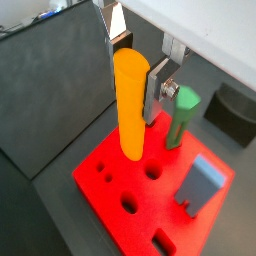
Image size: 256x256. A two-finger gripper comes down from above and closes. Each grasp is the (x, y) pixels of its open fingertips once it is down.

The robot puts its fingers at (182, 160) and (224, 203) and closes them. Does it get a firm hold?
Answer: Yes

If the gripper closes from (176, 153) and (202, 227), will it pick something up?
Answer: No

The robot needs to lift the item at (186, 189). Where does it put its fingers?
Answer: [[188, 150], [217, 223]]

